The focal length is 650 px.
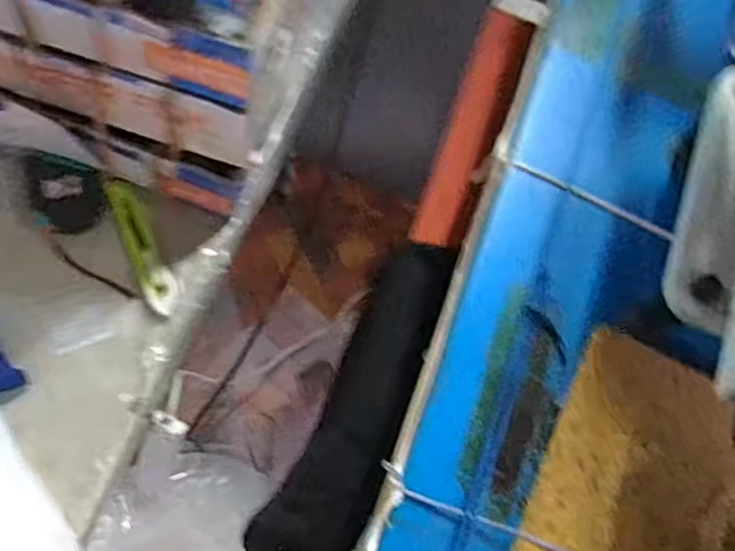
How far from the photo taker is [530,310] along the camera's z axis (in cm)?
46.6

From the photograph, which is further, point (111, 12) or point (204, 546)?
point (204, 546)

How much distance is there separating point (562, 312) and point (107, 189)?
50.3 centimetres

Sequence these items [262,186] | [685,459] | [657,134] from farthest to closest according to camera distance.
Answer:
[262,186] > [657,134] > [685,459]

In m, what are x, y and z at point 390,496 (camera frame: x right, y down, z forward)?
(0.015, 0.143, 0.400)

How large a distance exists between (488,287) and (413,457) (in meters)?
0.138

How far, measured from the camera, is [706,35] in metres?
0.556

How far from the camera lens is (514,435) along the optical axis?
1.416 ft

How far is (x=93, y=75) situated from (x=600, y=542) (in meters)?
0.556

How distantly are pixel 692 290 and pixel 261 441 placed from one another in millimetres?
1152

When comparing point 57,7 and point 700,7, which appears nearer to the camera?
point 57,7

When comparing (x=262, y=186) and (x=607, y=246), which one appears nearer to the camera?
(x=607, y=246)

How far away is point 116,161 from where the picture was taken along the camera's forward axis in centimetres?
68.0

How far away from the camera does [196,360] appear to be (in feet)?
4.823

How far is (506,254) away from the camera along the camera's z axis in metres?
0.486

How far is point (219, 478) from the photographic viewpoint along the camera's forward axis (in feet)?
2.787

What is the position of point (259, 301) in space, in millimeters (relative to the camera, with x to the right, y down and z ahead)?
(-259, 69, 1538)

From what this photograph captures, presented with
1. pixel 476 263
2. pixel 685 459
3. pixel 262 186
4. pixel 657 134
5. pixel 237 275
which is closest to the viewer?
pixel 685 459

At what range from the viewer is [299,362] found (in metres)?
1.503

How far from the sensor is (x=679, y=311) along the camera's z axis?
1.367ft

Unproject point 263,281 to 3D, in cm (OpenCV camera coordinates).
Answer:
(-24.8, 2.3, 154.5)

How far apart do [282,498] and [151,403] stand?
0.196 m

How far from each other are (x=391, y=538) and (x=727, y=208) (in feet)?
0.958
